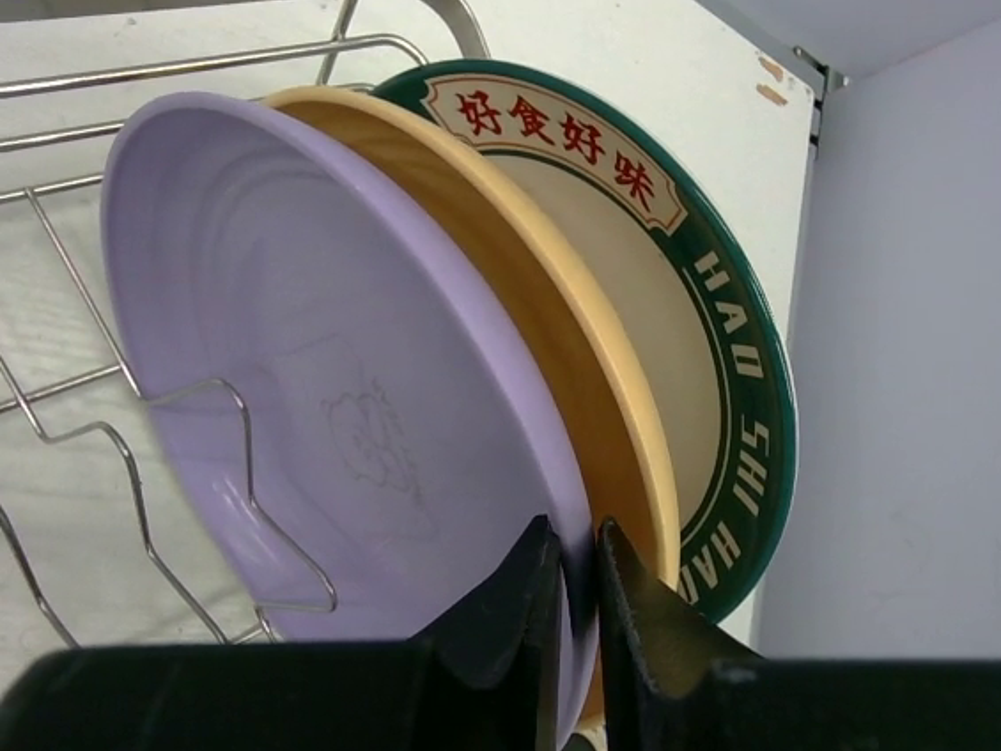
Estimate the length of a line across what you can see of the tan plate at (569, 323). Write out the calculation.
True size ≈ 11.2 cm
Opposite edges: (354, 93), (676, 503)
Size in pixels = √((676 - 354)² + (503 - 93)²) = 521 px
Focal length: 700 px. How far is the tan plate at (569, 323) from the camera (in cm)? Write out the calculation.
Distance from the camera = focal length · true size / size in pixels = 700 · 11.2 / 521 = 15.0 cm
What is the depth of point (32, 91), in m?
0.226
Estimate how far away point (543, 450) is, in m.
0.126
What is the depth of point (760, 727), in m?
0.037
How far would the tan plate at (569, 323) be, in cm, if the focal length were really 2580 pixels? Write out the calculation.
Distance from the camera = focal length · true size / size in pixels = 2580 · 11.2 / 521 = 55.5 cm
